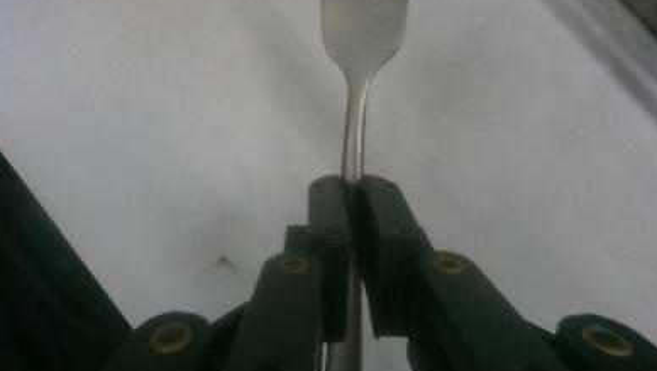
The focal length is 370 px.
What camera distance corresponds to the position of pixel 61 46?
0.507 ft

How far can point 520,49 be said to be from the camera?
0.158 metres

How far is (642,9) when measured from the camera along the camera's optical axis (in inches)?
6.03

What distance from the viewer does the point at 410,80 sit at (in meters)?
0.156

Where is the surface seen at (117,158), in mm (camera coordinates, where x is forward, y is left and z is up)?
(151, 89, 11)

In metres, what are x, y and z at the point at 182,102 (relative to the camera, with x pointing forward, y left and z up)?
(0.154, 0.062, 0.035)

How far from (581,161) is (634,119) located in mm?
29

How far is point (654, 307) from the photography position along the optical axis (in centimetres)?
15.1

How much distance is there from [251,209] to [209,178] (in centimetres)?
2.2

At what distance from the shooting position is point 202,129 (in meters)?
0.153

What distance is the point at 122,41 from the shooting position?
0.509 ft

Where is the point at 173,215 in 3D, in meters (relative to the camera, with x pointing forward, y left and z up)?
(0.150, 0.064, -0.013)

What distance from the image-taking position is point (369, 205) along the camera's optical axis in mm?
82

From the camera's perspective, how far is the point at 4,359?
174 millimetres

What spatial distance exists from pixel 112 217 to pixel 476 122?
0.515 feet

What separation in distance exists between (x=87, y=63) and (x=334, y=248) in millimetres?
149

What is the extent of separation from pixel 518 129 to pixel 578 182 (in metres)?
0.032

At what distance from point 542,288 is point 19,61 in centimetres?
24.0
